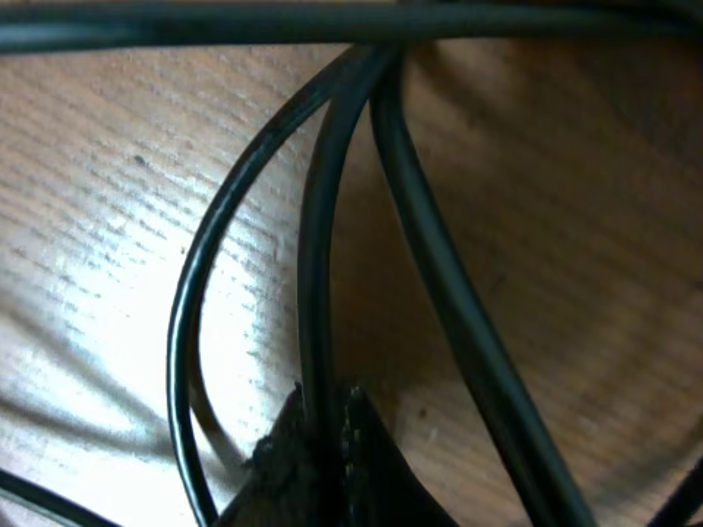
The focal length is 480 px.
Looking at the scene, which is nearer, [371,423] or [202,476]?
[371,423]

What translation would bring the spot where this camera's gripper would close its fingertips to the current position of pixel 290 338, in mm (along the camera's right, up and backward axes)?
(-5, 18, -6)

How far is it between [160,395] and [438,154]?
7.9 centimetres

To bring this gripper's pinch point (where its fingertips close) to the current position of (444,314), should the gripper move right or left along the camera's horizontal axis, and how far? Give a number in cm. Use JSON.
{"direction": "right", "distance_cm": 2.6}

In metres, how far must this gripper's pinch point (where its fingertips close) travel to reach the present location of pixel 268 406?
0.015

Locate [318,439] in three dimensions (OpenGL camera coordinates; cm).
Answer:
(-0.6, -3.2, -8.7)

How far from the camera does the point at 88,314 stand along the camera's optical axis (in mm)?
99

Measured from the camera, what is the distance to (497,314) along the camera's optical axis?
0.326 feet

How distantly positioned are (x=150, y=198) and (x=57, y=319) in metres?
0.036

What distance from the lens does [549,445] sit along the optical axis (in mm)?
102

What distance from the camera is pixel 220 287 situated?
97 millimetres

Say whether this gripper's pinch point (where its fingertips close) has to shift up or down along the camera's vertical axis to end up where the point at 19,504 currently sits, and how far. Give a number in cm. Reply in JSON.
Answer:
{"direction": "down", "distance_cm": 2.4}

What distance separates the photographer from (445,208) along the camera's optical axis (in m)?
0.093

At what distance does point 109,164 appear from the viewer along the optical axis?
9.0cm

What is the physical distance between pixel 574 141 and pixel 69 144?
9.6cm

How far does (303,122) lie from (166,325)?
0.170 ft

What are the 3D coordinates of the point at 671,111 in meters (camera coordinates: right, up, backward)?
(0.057, 0.027, -0.089)

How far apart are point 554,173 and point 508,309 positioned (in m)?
0.028

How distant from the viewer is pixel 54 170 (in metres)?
0.090

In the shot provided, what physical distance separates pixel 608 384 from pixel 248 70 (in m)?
0.097

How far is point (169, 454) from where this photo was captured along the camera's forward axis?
0.109 metres

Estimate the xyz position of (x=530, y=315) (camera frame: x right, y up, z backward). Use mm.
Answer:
(36, -11, -100)

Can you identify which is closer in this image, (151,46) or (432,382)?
(151,46)

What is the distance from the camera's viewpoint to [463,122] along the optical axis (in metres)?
0.089

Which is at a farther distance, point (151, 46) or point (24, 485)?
point (24, 485)
